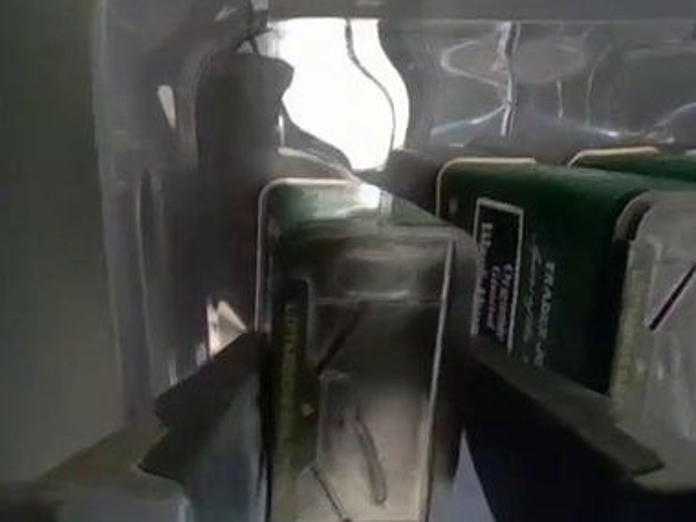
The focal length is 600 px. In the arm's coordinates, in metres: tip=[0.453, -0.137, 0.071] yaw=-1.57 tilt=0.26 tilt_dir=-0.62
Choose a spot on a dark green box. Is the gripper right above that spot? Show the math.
Dark green box: at (358, 336)
Spot straight below the gripper: (366, 359)
Gap right in the image ≈ -0.005 m
Gap up in the image ≈ 0.009 m
Image right, in the arm's axes = (cos(yaw), sin(yaw)) = (cos(-1.57), sin(-1.57)) = (0.001, -1.000)
Image up, in the arm's axes = (-sin(yaw), cos(yaw)) = (1.000, 0.001)
Move = gap right * image right + gap up * image up = -0.005 * (0.001, -1.000) + 0.009 * (1.000, 0.001) = (0.009, 0.005) m
New position = tip + move = (0.453, -0.137) + (0.009, 0.005) = (0.462, -0.132) m
Length of the move = sqrt(0.009^2 + 0.005^2) = 0.010 m
Lined up (within 0.02 m)? 0.010 < 0.02, so yes
